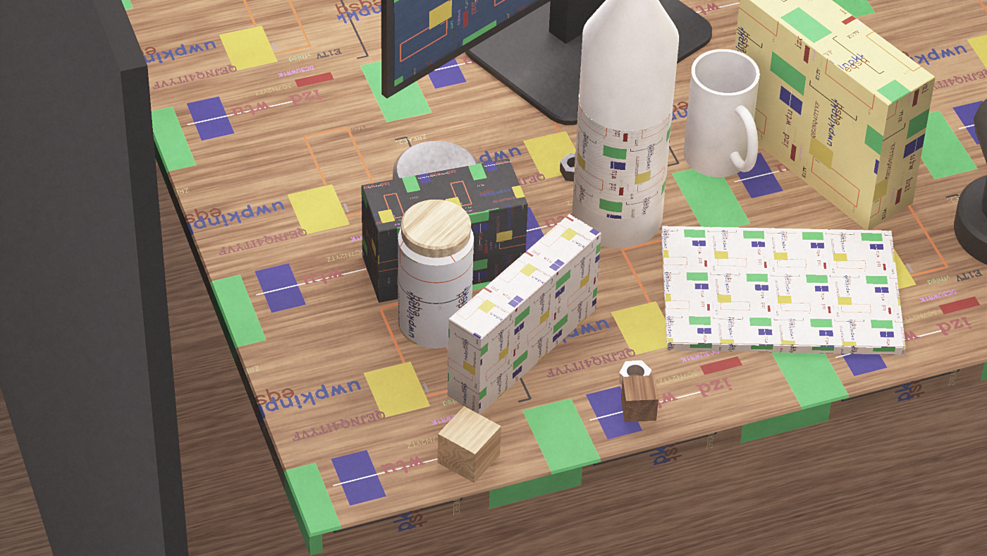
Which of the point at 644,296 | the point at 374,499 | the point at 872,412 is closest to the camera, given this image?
the point at 374,499

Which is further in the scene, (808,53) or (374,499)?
(808,53)

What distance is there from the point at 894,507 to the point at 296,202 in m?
1.14

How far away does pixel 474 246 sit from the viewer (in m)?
2.75

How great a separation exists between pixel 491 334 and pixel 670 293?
23.4 centimetres

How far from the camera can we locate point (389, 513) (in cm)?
259.4

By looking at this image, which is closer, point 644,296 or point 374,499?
point 374,499

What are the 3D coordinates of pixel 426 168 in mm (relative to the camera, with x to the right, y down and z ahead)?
(-65, -106, 2843)

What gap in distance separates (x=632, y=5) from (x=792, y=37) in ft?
0.74

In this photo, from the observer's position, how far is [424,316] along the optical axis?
269.1 cm

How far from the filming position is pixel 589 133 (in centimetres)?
273.6

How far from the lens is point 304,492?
260.7 cm

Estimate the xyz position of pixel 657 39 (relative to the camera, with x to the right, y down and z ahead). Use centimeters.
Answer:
(14.8, -21.5, 265.4)

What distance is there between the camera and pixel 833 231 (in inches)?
111.47

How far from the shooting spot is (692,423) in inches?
105.26

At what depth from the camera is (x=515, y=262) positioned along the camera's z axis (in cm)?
266.2

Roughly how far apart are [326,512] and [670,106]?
497 millimetres
